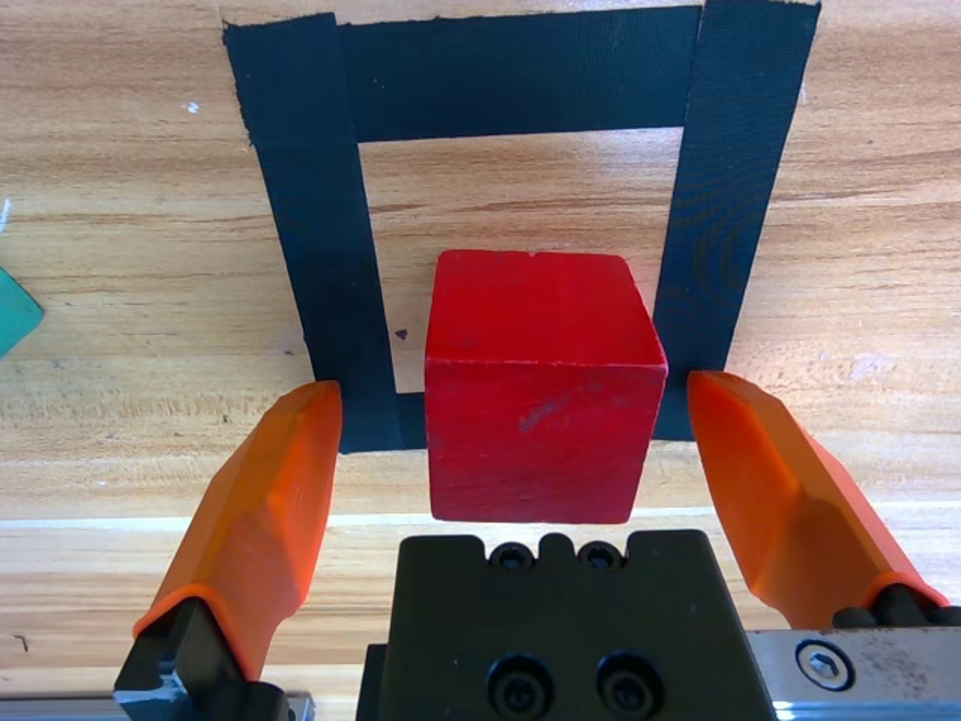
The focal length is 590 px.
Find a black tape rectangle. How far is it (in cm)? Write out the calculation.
Pixel: (520, 74)
Edges: (347, 84), (690, 66)
Size in pixels = √((690 − 347)² + (84 − 66)²) = 343 px
Actual size ≈ 6.2 cm
Distance = focal length × actual size / size in pixels = 590 × 6.2 / 343 = 10.7 cm
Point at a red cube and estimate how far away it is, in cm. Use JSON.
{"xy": [538, 385], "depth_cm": 9.5}
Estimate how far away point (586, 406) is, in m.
0.097
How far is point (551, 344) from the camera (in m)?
0.097
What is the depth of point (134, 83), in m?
0.107
